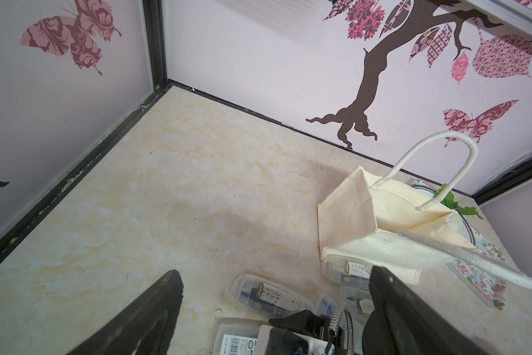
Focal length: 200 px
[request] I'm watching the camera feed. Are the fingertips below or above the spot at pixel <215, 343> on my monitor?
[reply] above
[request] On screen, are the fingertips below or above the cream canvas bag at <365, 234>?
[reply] below
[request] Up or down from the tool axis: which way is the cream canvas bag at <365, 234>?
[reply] down
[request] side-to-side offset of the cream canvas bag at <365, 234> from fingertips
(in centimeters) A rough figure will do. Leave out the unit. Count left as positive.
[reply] -14
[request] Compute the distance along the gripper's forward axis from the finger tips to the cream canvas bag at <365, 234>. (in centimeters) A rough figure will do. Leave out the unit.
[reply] 17
